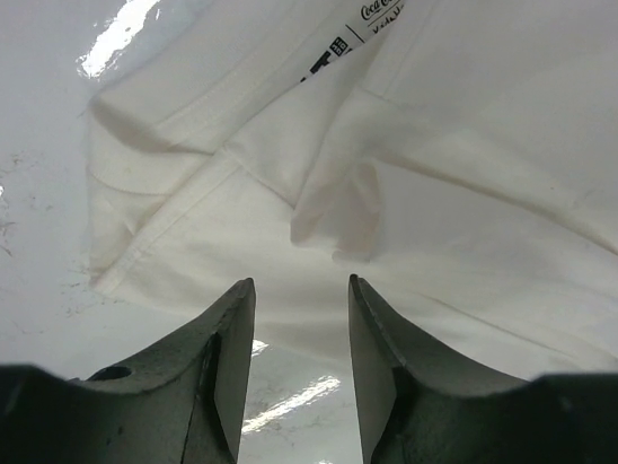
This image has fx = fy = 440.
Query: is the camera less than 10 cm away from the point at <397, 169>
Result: No.
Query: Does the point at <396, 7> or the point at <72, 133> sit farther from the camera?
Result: point at <72, 133>
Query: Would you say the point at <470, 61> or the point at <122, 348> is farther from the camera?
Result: point at <122, 348>
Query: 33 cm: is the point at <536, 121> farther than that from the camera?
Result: No.
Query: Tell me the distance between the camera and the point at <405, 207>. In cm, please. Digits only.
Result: 17.7
